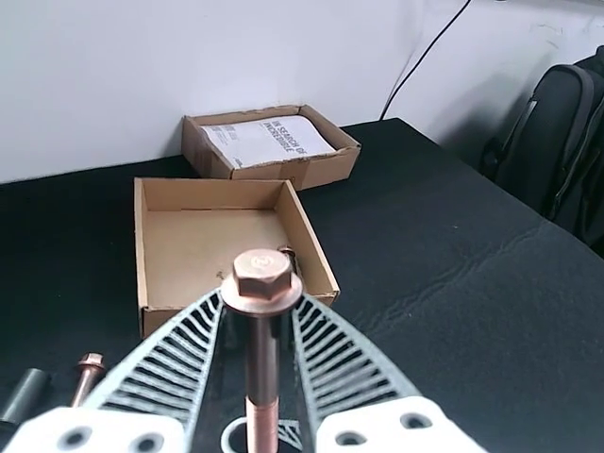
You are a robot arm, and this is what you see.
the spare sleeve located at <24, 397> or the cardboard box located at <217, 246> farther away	the cardboard box
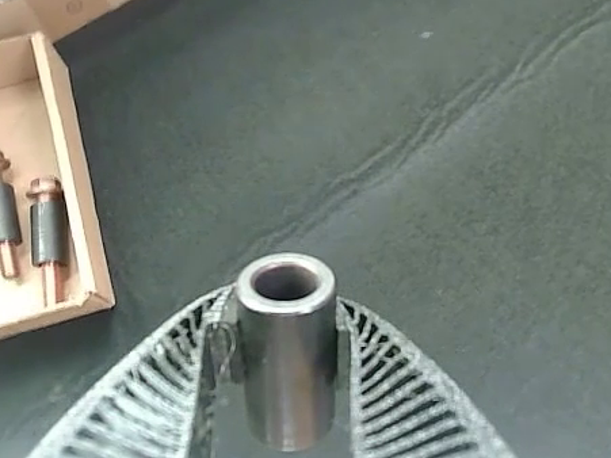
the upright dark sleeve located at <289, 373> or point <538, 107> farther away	point <538, 107>
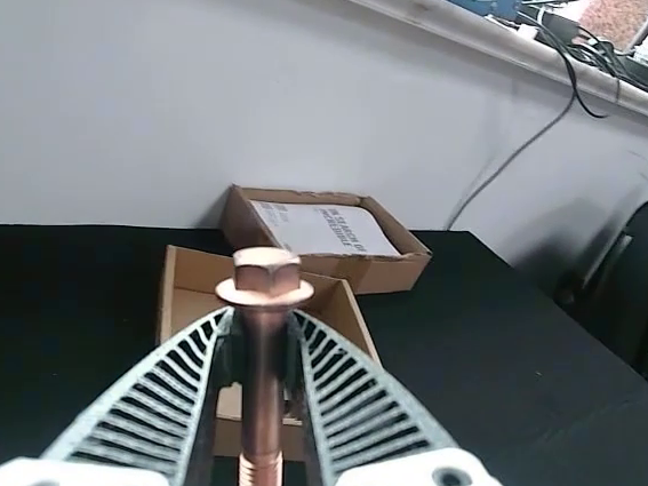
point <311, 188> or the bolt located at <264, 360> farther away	point <311, 188>
